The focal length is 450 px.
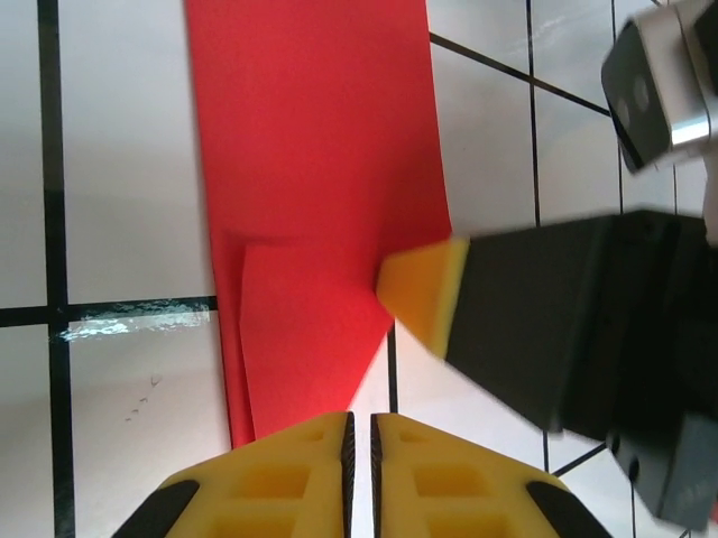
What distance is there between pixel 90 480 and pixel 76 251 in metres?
0.053

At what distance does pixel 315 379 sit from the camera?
140 millimetres

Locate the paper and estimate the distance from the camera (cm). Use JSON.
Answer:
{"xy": [315, 168], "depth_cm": 14.2}

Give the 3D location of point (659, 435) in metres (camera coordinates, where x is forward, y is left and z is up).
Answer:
(0.098, -0.067, -0.037)

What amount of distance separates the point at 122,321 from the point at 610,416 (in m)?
0.123

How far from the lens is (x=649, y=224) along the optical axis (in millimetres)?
113

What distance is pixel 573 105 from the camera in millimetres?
247

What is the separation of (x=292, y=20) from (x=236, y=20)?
0.063ft

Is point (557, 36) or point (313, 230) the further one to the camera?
point (557, 36)

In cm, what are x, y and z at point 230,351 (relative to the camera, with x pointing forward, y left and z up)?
(12.3, 3.5, -2.2)

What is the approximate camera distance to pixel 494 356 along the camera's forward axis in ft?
0.378

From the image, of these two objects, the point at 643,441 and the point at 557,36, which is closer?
the point at 643,441

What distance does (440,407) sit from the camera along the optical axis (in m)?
0.174

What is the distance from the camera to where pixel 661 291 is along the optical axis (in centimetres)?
11.2

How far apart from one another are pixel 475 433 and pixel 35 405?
15.6 centimetres

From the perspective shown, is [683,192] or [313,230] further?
[683,192]

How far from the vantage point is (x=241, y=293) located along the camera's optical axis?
0.413 feet

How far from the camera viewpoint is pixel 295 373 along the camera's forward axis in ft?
0.444
